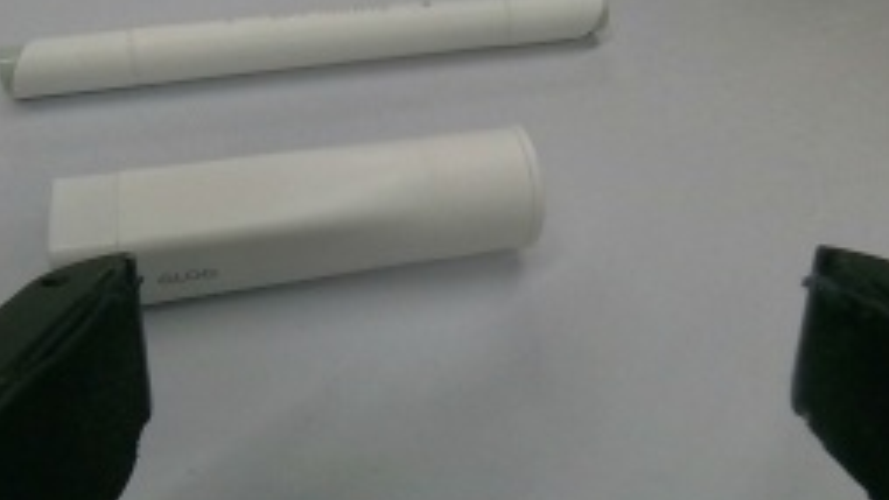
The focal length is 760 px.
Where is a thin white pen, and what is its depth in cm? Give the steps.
Position in the image: (299, 40)
Edge pixels: (0, 72), (606, 9)
Apparent size = sqrt((606 - 0)^2 + (72 - 9)^2) = 609 px
True size ≈ 14.4 cm
Depth = focal length * true size / apparent size = 760 * 14.4 / 609 = 18.0 cm
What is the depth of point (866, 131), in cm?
18.6
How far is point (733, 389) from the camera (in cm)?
14.1
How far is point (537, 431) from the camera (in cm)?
13.3
